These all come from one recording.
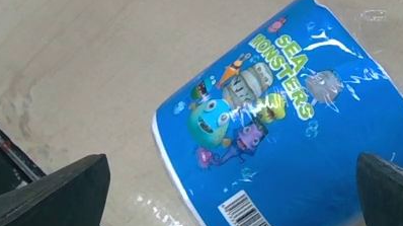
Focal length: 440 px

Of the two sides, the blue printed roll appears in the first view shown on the right.
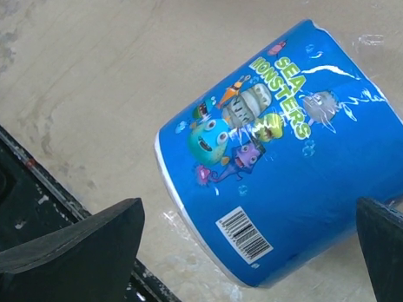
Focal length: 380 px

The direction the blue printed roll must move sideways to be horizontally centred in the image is left.
